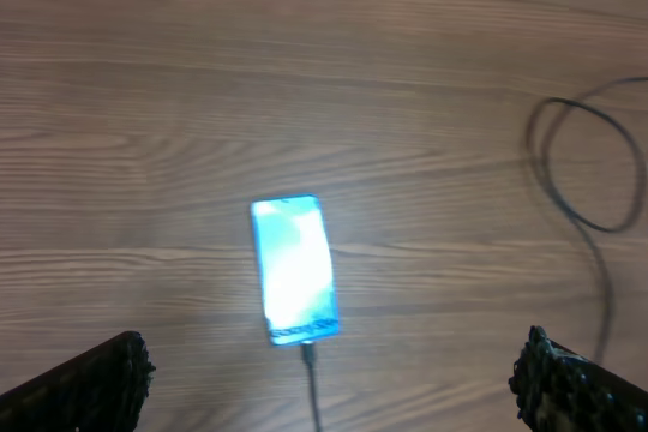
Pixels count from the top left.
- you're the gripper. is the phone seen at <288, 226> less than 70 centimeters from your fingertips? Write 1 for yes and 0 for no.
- 1
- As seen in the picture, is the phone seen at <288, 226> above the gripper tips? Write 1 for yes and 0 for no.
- 1
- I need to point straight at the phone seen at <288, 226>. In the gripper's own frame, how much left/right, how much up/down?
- left by 5.6 centimeters / down by 12.8 centimeters
